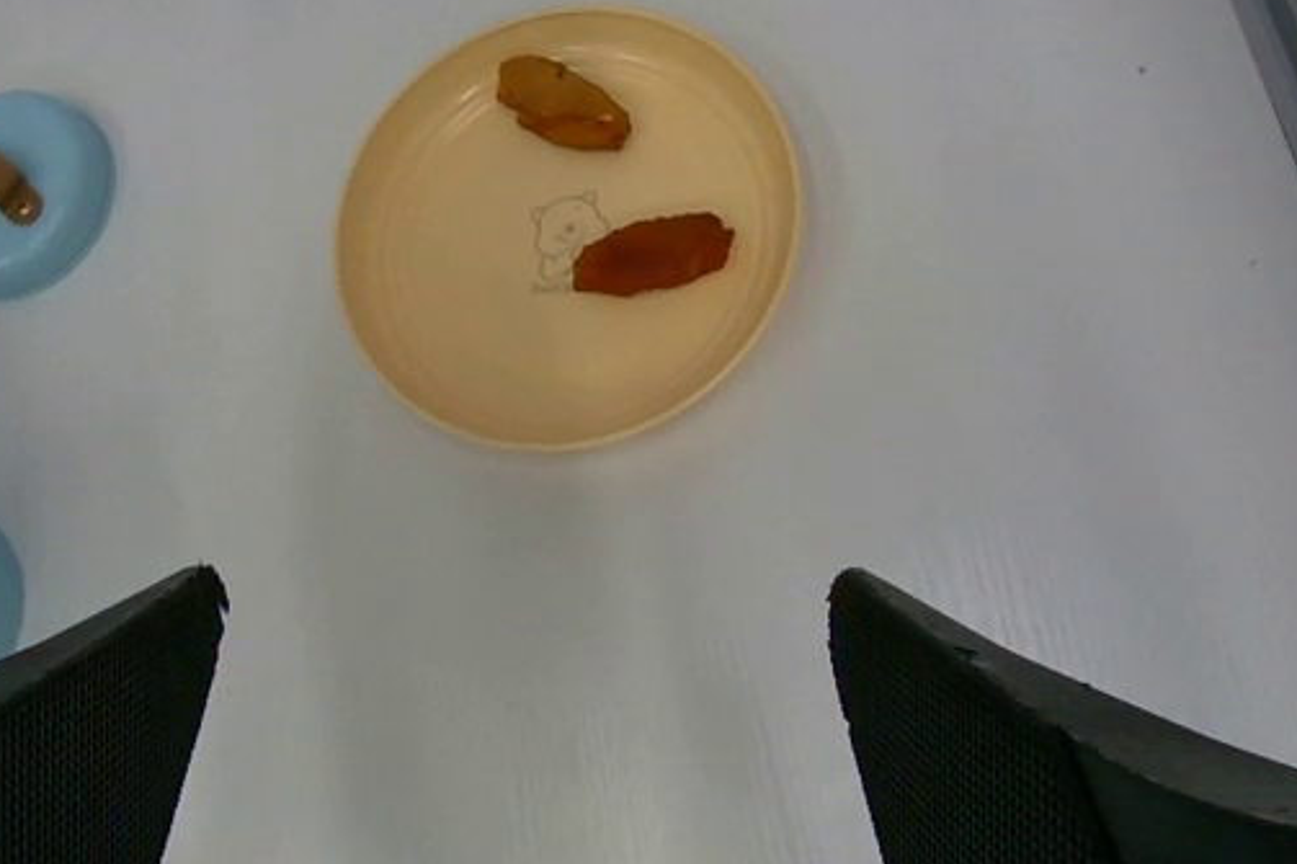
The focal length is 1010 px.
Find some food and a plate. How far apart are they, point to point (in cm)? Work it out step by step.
Food: pixel (555, 99), depth ≈ 44.3 cm
Plate: pixel (470, 215), depth ≈ 45.6 cm
Gap in the image plane ≈ 6.1 cm
Depth gap = 45.6 − 44.3 = 1.3 cm
Straight-line distance = √(gap in the image plane² + depth gap²) = √(6.1² + 1.3²) = 6.2 cm
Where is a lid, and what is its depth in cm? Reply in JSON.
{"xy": [11, 186], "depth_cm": 48.7}
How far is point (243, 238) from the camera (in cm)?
48.8
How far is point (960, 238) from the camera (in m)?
0.405
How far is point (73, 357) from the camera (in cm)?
49.6
